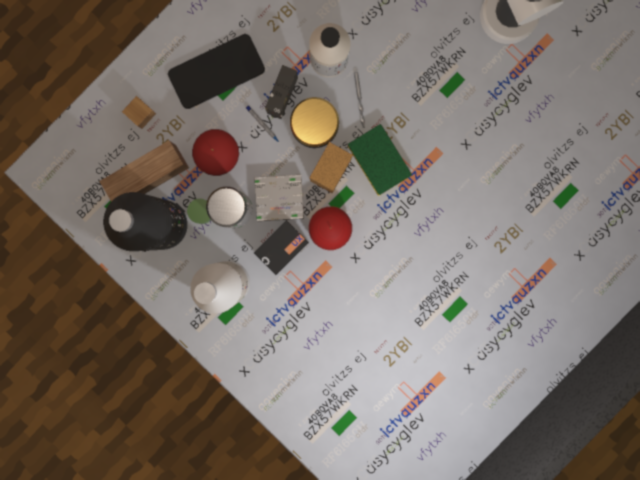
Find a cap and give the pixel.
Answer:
(198,211)

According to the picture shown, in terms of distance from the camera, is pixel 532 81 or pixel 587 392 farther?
pixel 532 81

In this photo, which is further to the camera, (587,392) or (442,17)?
(442,17)

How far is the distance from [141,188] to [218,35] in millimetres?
305

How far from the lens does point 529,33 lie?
1.434 metres

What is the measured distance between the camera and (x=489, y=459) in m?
1.446

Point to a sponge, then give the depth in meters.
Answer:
(379, 159), 1.442 meters

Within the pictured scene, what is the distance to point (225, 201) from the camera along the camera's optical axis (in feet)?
4.409

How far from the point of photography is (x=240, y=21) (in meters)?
1.466

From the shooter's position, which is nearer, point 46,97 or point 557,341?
point 557,341

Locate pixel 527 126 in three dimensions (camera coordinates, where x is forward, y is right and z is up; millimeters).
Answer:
(1466, 363, 199)

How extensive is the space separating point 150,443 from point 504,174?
1.401 metres

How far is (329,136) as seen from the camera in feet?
4.695

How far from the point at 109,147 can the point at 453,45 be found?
2.061ft

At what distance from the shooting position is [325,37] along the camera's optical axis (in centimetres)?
130.7

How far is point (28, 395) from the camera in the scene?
93.71 inches

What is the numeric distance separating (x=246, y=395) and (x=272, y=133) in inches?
18.11

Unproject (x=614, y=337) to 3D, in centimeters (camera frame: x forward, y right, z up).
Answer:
(142.4, 50.1, -16.6)

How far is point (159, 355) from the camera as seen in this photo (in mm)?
2380
